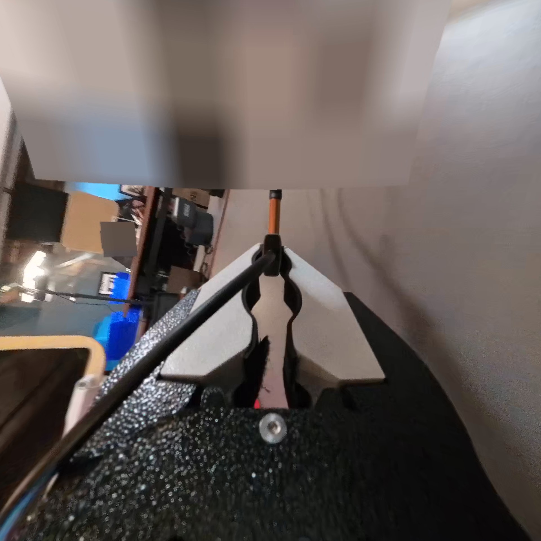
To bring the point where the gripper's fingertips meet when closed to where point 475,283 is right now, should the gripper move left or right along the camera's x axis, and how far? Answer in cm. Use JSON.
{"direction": "right", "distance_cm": 9.1}

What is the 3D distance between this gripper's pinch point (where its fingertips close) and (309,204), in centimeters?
9.2

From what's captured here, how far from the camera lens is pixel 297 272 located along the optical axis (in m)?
0.108

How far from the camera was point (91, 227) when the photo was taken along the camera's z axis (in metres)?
1.367

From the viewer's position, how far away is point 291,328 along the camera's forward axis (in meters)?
0.079

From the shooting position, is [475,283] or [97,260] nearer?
[475,283]

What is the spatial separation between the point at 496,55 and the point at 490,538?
0.592 ft

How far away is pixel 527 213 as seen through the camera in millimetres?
91

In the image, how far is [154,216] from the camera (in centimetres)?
160.7

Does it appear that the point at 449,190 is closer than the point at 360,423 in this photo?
No

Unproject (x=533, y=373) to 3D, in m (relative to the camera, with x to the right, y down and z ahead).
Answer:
(0.096, 0.038, 0.083)

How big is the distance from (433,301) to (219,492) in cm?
11.9

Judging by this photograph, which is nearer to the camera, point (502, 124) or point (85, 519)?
point (85, 519)

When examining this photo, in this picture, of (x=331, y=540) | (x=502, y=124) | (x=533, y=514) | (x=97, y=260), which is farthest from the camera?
(x=97, y=260)

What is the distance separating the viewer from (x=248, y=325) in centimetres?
7.9

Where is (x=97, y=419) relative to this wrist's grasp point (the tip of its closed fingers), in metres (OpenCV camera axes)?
(-0.041, 0.050, -0.098)

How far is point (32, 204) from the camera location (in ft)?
3.784

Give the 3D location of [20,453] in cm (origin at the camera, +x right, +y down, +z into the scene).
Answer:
(-279.9, 204.7, 254.3)

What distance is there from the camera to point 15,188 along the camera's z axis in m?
1.086

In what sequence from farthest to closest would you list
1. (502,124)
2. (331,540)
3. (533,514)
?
(502,124)
(533,514)
(331,540)

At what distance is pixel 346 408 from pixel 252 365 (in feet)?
0.676

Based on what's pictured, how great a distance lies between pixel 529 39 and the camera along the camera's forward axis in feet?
0.330

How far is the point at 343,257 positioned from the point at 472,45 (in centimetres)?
13.1

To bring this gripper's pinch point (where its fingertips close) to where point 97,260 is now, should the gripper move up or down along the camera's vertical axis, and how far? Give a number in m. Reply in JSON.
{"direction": "up", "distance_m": 0.129}

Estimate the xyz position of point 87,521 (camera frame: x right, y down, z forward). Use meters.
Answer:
(-0.031, 0.042, 0.038)

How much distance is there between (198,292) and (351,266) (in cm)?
11.1
